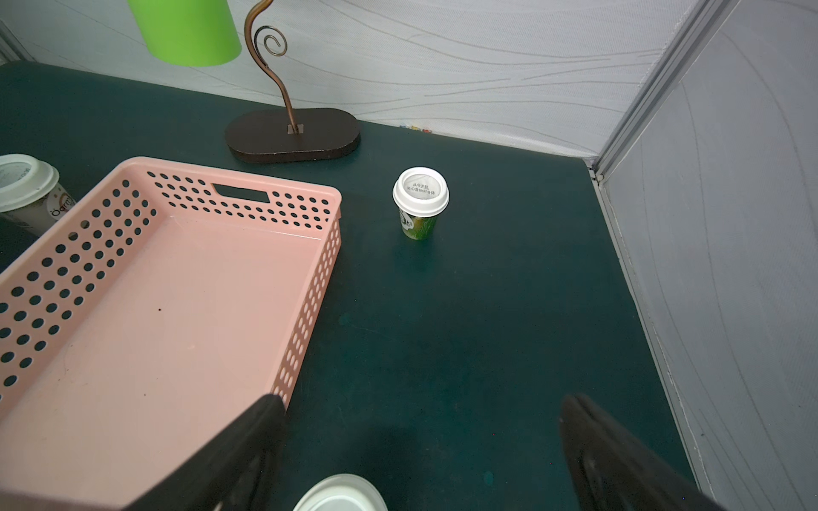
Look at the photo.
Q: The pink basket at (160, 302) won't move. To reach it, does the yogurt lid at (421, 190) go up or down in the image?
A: down
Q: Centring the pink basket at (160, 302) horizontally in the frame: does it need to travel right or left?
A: right
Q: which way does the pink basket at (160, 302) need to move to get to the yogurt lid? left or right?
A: right
